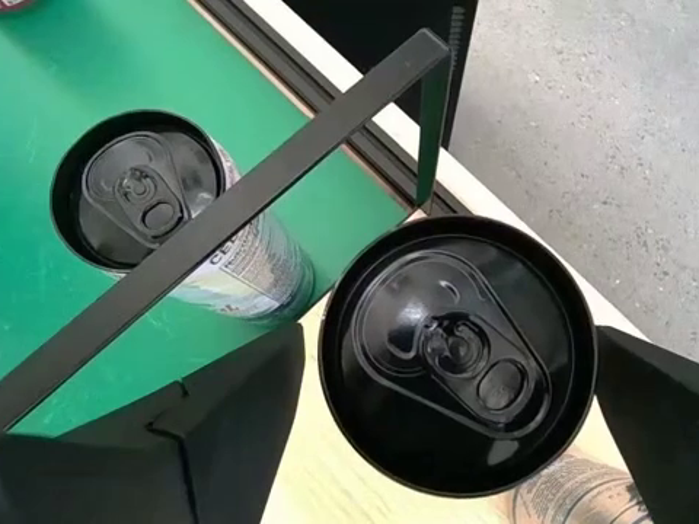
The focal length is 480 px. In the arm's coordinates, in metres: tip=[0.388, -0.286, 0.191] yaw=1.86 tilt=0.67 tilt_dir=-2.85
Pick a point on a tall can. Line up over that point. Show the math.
Tall can: pixel (459, 357)
Spot straight below the gripper: (449, 345)
Gap right in the picture ≈ 0.001 m
Gap up in the picture ≈ -0.004 m
Picture right, in the arm's axes = (cos(yaw), sin(yaw)) = (cos(1.86), sin(1.86)) = (-0.285, 0.958)
Picture up, in the arm's axes = (-sin(yaw), cos(yaw)) = (-0.958, -0.285)
Move = gap right × picture right + gap up × picture up = 0.001 × (-0.285, 0.958) + (-0.004) × (-0.958, -0.285) = (0.004, 0.002) m
Goal = tip + move = (0.388, -0.286) + (0.004, 0.002) = (0.392, -0.284) m
Distance to move = √(0.004² + 0.002²) = 0.004 m
Lined up to begin with (within 0.02 m)? 0.004 < 0.02, so yes
